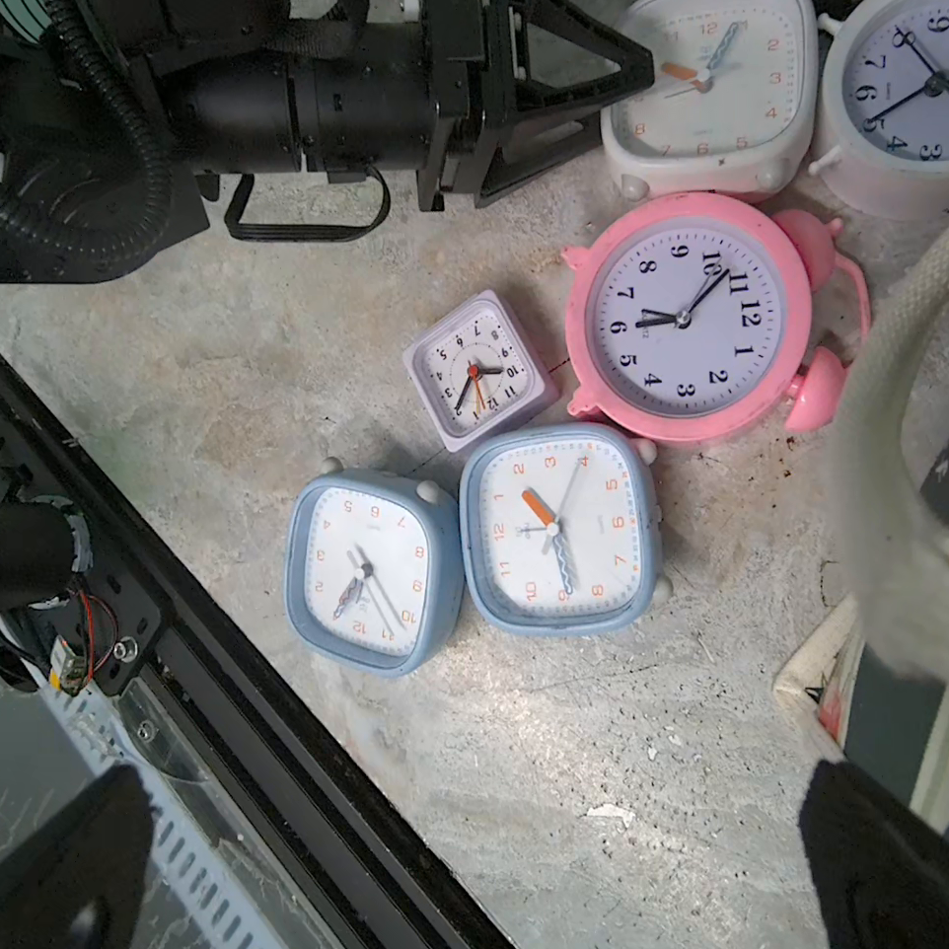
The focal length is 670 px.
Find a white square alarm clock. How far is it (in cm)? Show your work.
Position in the image: (484, 387)
Endpoints: (442, 320), (506, 427)
Size in pixels = √((506 - 442)² + (427 - 320)²) = 125 px
Actual size ≈ 6.6 cm
Distance from the camera = focal length · actual size / size in pixels = 670 · 6.6 / 125 = 35.4 cm
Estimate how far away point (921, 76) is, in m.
0.279
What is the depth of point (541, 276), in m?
0.366
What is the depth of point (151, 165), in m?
0.249
